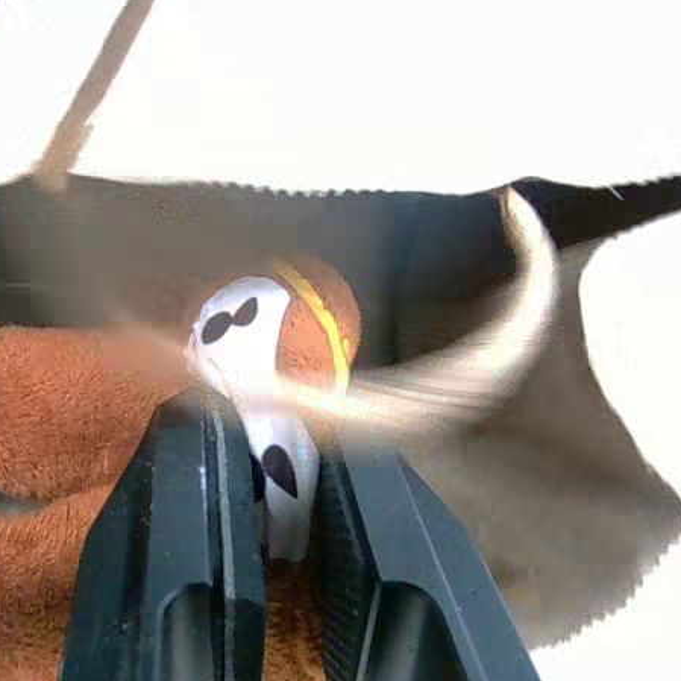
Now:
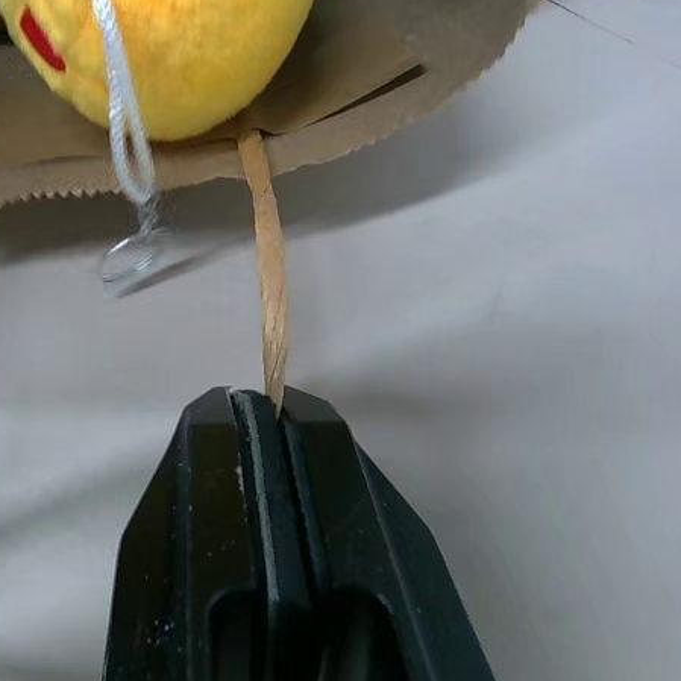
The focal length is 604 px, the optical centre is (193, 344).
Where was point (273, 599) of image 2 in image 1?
on the gripper
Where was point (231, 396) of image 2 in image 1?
on the gripper
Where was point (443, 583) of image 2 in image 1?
on the gripper
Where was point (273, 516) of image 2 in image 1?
on the gripper
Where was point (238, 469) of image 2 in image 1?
on the gripper
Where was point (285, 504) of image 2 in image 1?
on the gripper
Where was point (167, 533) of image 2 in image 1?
on the gripper
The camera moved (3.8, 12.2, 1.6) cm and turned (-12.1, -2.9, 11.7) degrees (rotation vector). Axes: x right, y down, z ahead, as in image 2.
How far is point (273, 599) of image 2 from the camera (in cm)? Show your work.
Same point in image 1: it moves with the camera, so can't triangulate
Depth ≈ 5.7 cm
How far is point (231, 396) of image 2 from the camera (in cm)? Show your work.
Same point in image 1: it moves with the camera, so can't triangulate
Depth ≈ 8.4 cm
